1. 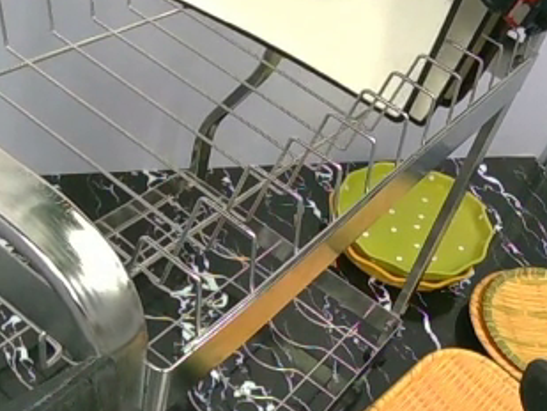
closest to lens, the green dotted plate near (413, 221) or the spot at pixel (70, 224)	spot at pixel (70, 224)
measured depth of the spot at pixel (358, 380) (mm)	684
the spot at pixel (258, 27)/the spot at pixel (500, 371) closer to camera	spot at pixel (258, 27)
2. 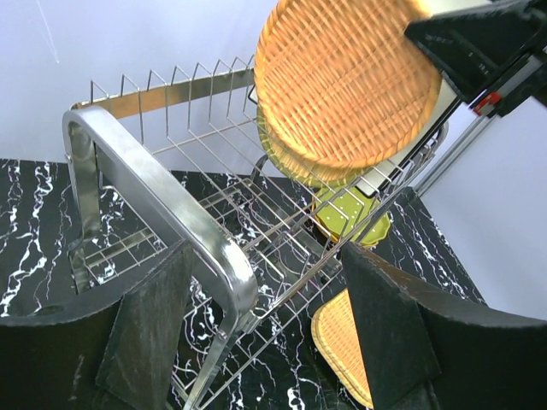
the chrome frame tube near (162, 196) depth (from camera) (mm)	197
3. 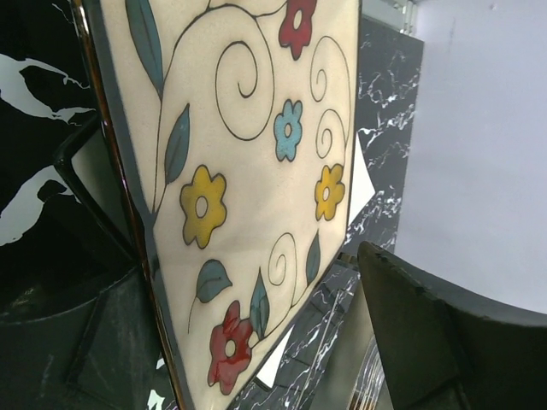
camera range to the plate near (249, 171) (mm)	155
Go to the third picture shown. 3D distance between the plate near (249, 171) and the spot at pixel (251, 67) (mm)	45
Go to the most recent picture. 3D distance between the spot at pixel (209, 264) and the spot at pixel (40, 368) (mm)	82
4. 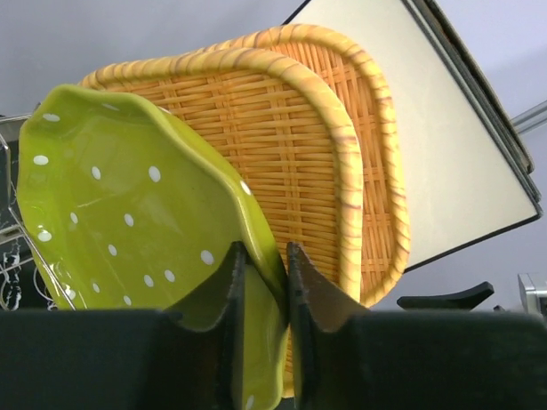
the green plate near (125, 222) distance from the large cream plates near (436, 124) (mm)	209
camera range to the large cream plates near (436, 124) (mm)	237
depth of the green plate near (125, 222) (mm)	191
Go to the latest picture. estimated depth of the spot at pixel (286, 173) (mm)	177
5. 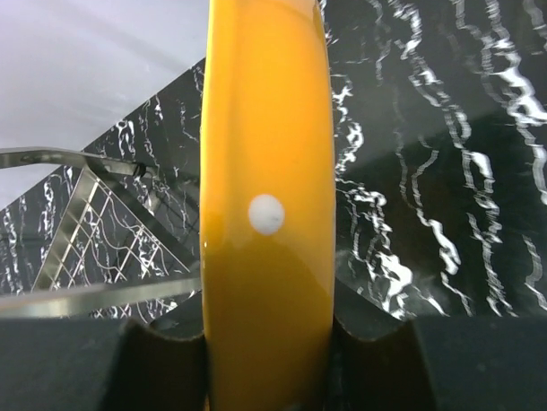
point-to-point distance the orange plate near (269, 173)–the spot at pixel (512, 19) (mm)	363
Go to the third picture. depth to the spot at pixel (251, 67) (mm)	144
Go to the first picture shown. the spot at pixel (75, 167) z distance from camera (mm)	815
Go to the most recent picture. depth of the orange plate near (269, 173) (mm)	73
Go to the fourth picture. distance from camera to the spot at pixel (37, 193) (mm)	215
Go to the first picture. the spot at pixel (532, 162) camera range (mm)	1055
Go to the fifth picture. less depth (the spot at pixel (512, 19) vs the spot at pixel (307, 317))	spot at pixel (307, 317)
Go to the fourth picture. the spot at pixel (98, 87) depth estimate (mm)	201
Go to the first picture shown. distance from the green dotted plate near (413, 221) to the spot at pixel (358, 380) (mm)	240
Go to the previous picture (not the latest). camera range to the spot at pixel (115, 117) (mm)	164
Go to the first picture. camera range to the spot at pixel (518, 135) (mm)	1024
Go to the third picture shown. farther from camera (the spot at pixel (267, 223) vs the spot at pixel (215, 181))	spot at pixel (267, 223)
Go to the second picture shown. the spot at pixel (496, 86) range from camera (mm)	230
